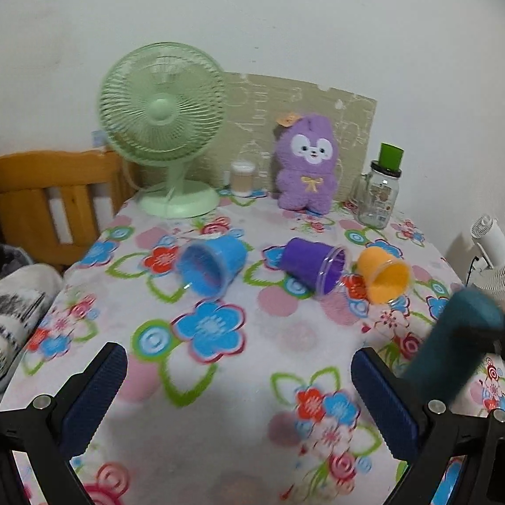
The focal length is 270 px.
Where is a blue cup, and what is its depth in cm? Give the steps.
Position in the image: (206, 277)
Edge pixels: (187, 244), (233, 277)
Span in pixels = sqrt((233 - 187)**2 + (277 - 244)**2) = 57 px
True span ~ 7.2 cm
Distance = focal length * true span / span in pixels = 270 * 7.2 / 57 = 34.1 cm
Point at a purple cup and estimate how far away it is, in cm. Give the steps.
Position in the image: (316, 265)
Edge pixels: (304, 284), (319, 242)
Span in pixels = sqrt((319 - 304)**2 + (284 - 242)**2) = 45 px
True span ~ 6.0 cm
Distance = focal length * true span / span in pixels = 270 * 6.0 / 45 = 36.0 cm
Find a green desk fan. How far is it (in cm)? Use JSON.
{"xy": [162, 110], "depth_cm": 34.7}
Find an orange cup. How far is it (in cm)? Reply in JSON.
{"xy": [384, 289], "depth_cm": 36.7}
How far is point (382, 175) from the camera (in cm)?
48.5
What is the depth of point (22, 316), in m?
0.390
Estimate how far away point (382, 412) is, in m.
0.078
